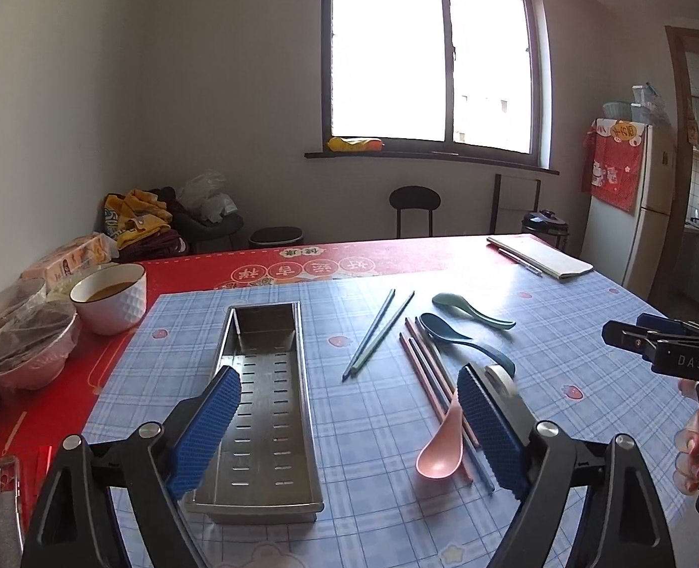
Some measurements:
[request] The spot at x=530, y=336 — depth?
[reply] I'd estimate 38.7cm.
[request] Find the depth of the spot at x=252, y=109.
[reply] I'd say 116.6cm.
[request] What's the camera depth reading for the spot at x=403, y=543?
[reply] Roughly 16.1cm from the viewpoint.
[request] Judging by depth only, is the spot at x=392, y=415 nearer to the viewer than the spot at x=149, y=221? Yes or no?
[reply] yes
